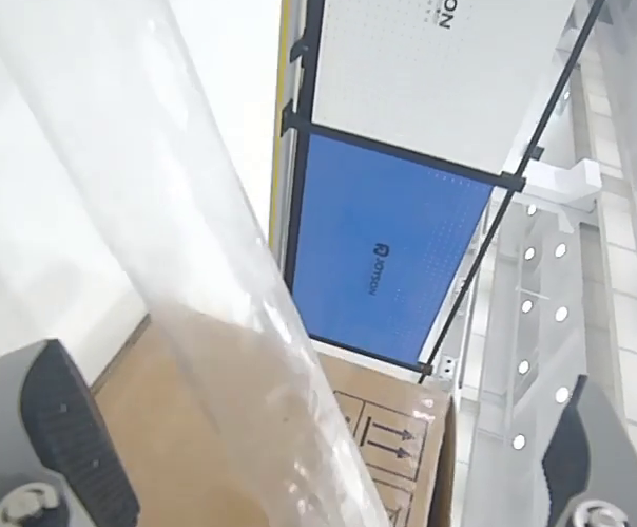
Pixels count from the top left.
the box wall at (185, 474) depth value: 0.20 m
sensor-to-spot at (367, 410) distance: 0.23 m
depth to the spot at (620, 267): 6.19 m
the spot at (563, 143) camera range: 7.20 m
the spot at (587, 524) range from camera: 0.08 m
distance camera to the spot at (467, 43): 2.09 m
the spot at (525, 108) distance to camera: 2.15 m
camera range to the spot at (399, 100): 2.30 m
